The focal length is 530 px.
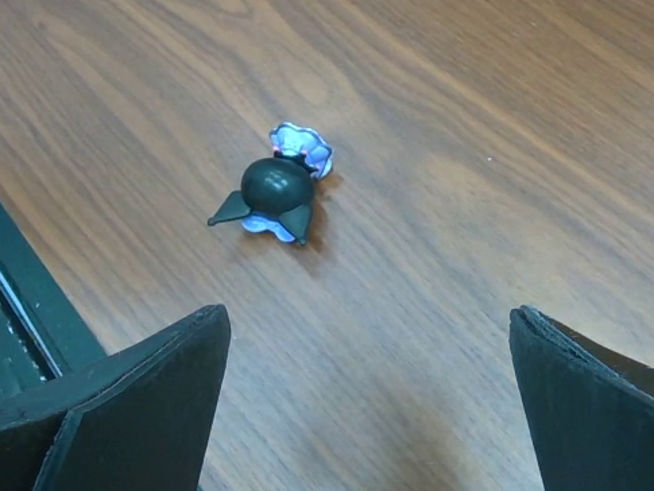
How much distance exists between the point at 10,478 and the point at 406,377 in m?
0.197

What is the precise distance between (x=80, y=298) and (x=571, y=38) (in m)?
0.303

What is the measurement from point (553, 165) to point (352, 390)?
0.502 feet

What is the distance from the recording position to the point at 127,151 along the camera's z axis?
1.019ft

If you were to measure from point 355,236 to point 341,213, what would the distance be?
0.015 meters

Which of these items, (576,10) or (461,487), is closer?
(461,487)

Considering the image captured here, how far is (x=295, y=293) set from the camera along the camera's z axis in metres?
0.266

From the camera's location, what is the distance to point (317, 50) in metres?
0.314

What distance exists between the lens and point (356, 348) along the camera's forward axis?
0.252 m

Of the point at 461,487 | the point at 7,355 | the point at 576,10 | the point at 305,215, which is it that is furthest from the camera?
the point at 576,10

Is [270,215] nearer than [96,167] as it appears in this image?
Yes

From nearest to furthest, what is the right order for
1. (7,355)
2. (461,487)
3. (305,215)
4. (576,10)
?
(461,487) < (305,215) < (7,355) < (576,10)

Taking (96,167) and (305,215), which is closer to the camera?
(305,215)

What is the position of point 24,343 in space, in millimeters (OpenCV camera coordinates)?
(-152, 50, 278)

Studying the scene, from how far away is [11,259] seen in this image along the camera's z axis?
0.984 ft

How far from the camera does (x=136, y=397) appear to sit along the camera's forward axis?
9.5 centimetres

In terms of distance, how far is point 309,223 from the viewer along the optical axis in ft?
0.831

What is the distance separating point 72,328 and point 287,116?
0.523ft

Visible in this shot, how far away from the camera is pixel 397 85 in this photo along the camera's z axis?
0.298m

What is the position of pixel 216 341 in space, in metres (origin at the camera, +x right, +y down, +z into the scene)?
(-0.029, 0.025, 0.140)

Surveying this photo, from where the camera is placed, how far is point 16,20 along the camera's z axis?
36.0cm

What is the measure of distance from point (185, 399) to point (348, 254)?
6.25 inches

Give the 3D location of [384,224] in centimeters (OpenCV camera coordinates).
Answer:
(3.0, -1.1, 27.1)
